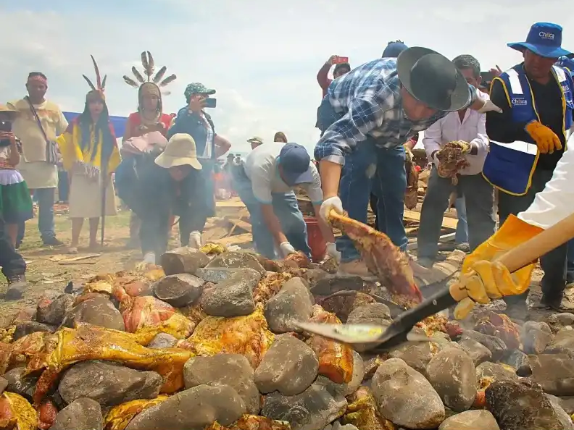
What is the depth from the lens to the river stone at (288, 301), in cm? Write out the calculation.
Edge pixels: (268, 325), (310, 291)
True span parallel to the image plane ≈ 30.0 cm
Span in pixels = sqrt((310 - 268)^2 + (325 - 291)^2) = 54 px
Focal length ≈ 450 px
Distance from the camera = focal length * true span / span in pixels = 450 * 30.0 / 54 = 250.0 cm
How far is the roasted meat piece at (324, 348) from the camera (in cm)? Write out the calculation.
Edge pixels: (314, 305), (344, 384)
True span parallel to the image plane ≈ 39.6 cm
Span in pixels = sqrt((344 - 314)^2 + (384 - 305)^2) = 85 px
Distance from the camera = focal length * true span / span in pixels = 450 * 39.6 / 85 = 209.6 cm
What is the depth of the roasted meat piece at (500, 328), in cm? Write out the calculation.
Edge pixels: (478, 322), (521, 346)
True span parallel to the image plane ≈ 31.7 cm
Span in pixels = sqrt((521 - 478)^2 + (346 - 322)^2) = 49 px
Distance from the camera = focal length * true span / span in pixels = 450 * 31.7 / 49 = 291.1 cm
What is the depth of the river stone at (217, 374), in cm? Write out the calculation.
Edge pixels: (184, 366), (260, 395)
True span parallel to the image plane ≈ 35.7 cm
Span in pixels = sqrt((260 - 184)^2 + (395 - 366)^2) = 81 px
Distance from the camera = focal length * true span / span in pixels = 450 * 35.7 / 81 = 198.3 cm
